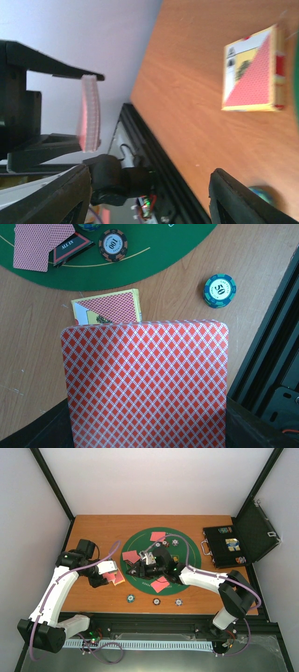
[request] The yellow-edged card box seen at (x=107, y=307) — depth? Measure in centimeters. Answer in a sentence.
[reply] That's 24.9 centimetres.
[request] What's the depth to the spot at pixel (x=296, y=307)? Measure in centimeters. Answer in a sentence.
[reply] The spot at pixel (x=296, y=307) sits about 25.5 centimetres away.
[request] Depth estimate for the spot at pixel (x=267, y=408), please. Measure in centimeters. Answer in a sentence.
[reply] That's 25.6 centimetres.
